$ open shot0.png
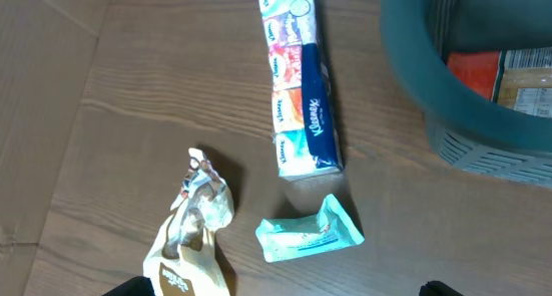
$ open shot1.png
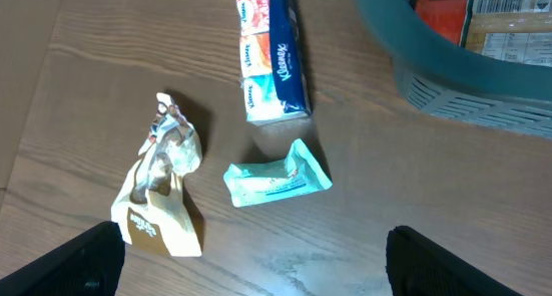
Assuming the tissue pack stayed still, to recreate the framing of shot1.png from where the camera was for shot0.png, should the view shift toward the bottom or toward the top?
Toward the bottom
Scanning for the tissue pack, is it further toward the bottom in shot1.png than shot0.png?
No
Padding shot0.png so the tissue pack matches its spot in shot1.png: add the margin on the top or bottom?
Bottom
